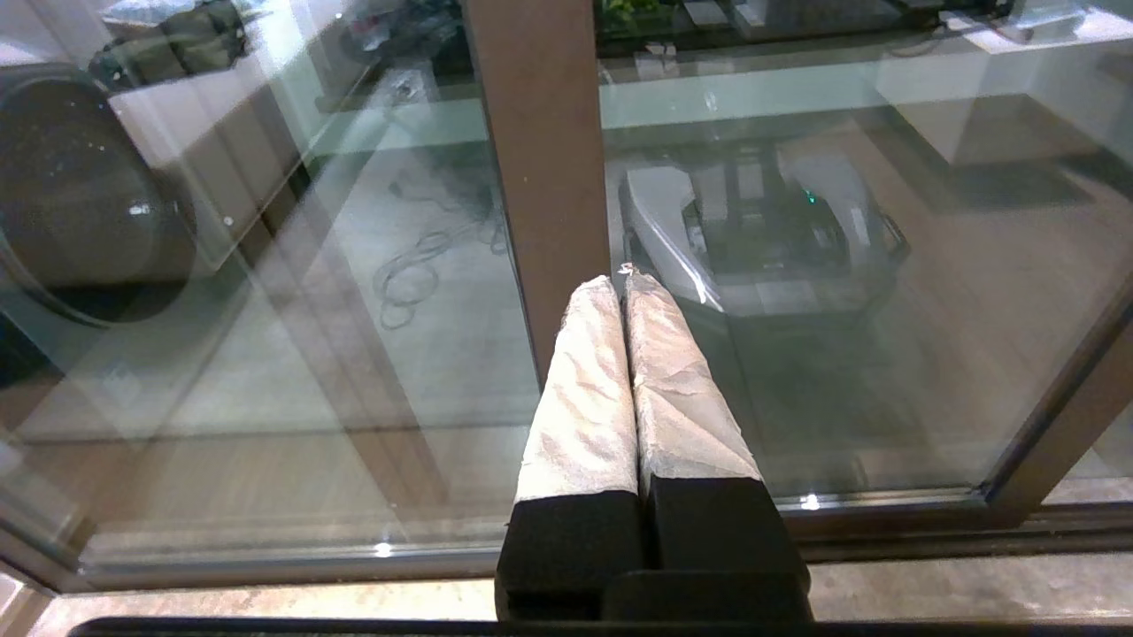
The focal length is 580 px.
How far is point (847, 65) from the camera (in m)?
0.446
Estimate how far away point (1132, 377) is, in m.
0.722
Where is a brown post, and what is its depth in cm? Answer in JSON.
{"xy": [541, 160], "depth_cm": 45.3}
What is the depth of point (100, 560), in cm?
111.6
